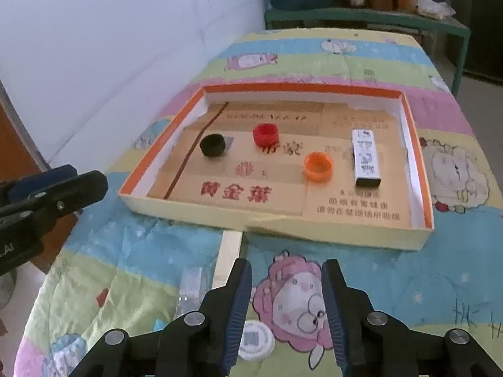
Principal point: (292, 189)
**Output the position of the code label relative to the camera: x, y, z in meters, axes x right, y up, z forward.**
(-0.023, -0.099, 0.169)

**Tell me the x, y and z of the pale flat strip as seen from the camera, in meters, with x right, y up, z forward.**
(-0.049, -0.045, 0.212)

